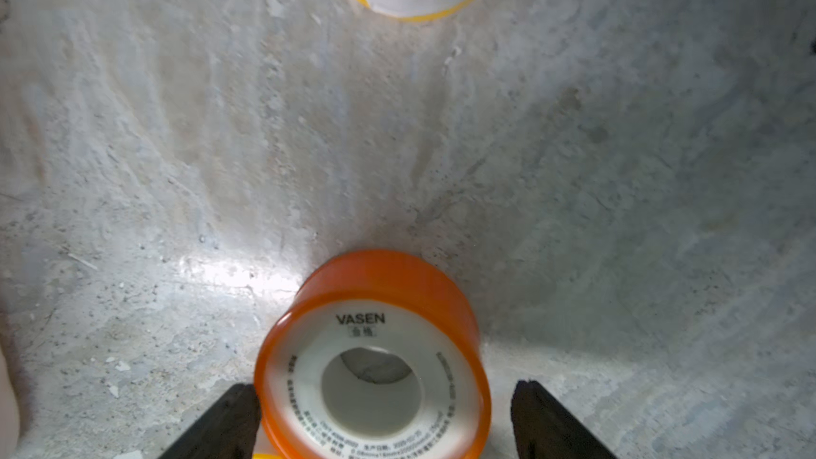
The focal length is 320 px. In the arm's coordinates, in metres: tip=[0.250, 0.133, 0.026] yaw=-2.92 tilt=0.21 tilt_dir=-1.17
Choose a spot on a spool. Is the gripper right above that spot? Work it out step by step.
Spool: pixel (383, 437)
Going straight down, the gripper lands at: (383, 350)
Error right in the image ≈ 0.001 m
Error up in the image ≈ -0.014 m
Image right, in the arm's axes = (cos(yaw), sin(yaw)) = (cos(-2.92), sin(-2.92)) = (-0.976, -0.220)
Image up, in the arm's axes = (-sin(yaw), cos(yaw)) = (0.220, -0.976)
Move = error right · image right + error up · image up = 0.001 · (-0.976, -0.220) + (-0.014) · (0.220, -0.976) = (-0.004, 0.013) m
Target = tip + move = (0.250, 0.133) + (-0.004, 0.013) = (0.246, 0.146) m
Distance to move = √((-0.004)² + 0.013²) = 0.014 m
Lined up (within 0.02 m)? 0.014 < 0.02, so yes
